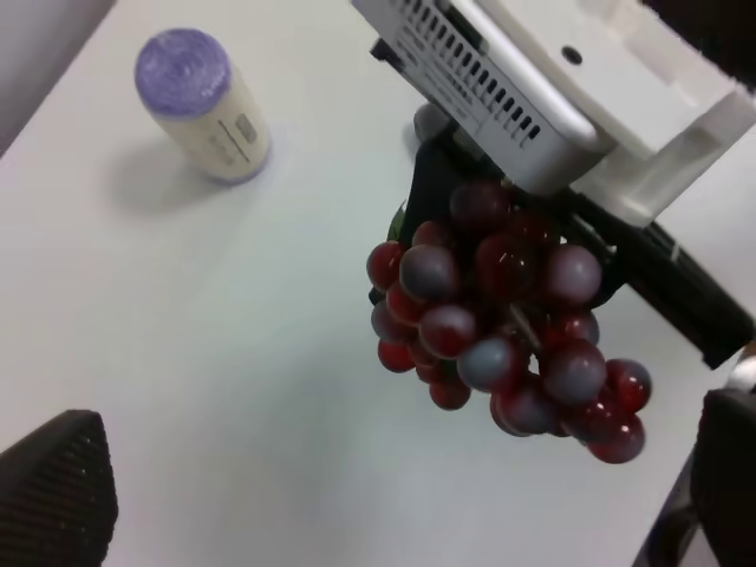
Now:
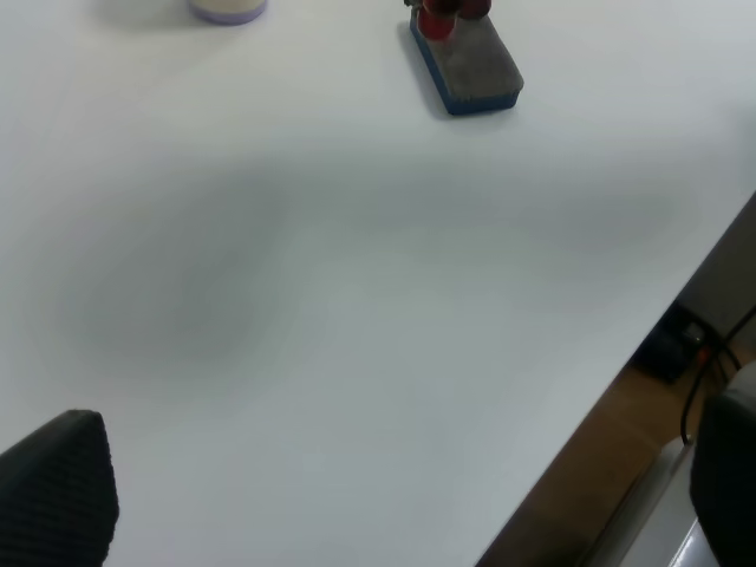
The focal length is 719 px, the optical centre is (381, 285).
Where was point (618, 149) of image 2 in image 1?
hidden
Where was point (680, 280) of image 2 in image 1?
hidden
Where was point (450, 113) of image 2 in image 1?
hidden
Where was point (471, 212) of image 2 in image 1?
hidden
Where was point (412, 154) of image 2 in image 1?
hidden
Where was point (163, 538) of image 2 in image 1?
out of view
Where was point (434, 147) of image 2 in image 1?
hidden
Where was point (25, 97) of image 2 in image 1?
[88, 327]
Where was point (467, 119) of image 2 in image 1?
hidden
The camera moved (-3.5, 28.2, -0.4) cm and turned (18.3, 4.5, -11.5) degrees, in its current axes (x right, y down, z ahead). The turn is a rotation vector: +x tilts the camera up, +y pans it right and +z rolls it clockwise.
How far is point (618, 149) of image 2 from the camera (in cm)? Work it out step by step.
Same point in image 1: hidden, so can't triangulate
Estimated depth ≈ 52.6 cm
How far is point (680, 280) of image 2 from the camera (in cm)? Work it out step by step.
Same point in image 1: hidden, so can't triangulate
Estimated depth ≈ 46.2 cm
